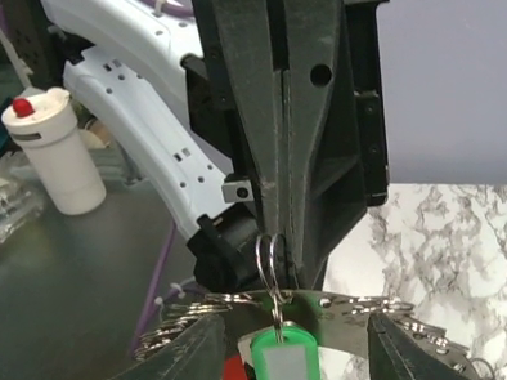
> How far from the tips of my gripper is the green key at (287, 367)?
Close to 16 millimeters.
